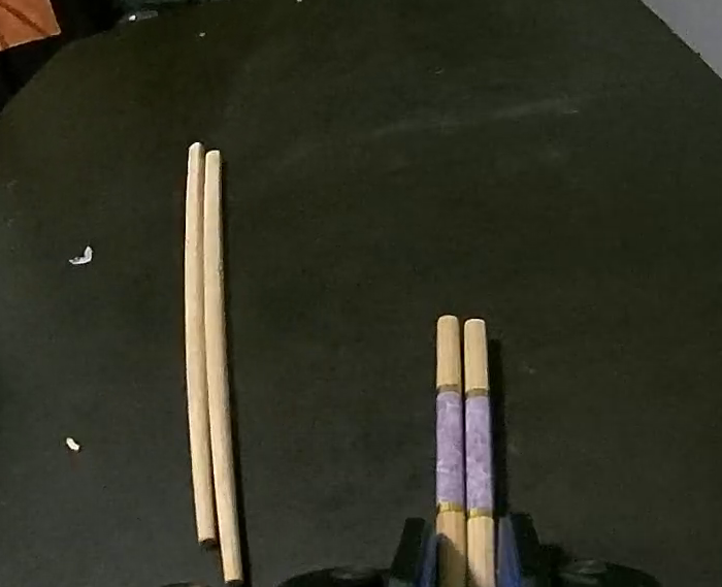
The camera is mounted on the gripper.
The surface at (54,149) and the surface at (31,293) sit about 0.168 m from each other.
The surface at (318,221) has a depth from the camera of 0.301 m.
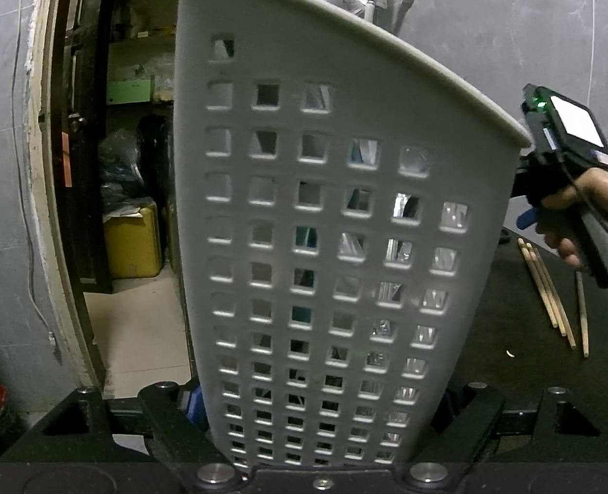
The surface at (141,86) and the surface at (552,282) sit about 2.007 m from each other.
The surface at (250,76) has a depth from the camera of 0.063 m.
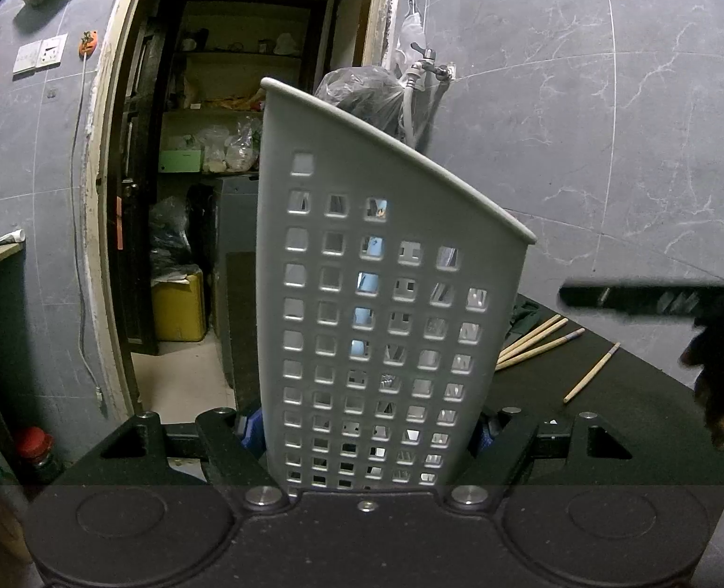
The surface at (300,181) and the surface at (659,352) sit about 0.492 m from each other.
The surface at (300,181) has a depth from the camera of 0.075 m.
